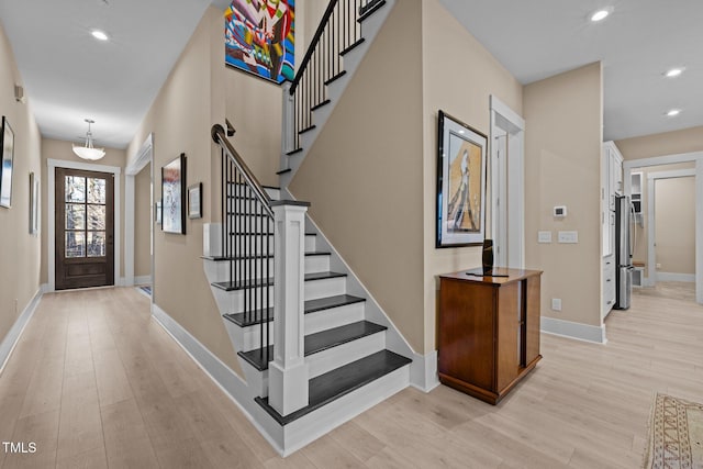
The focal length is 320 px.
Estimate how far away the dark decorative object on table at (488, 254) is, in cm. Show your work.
Edges: (487, 238), (487, 275)
Real size: about 27.9 cm
Apparent size = 275 - 238 = 37 px
Distance from the camera = focal length * real size / apparent size = 320 * 27.9 / 37 = 241.3 cm
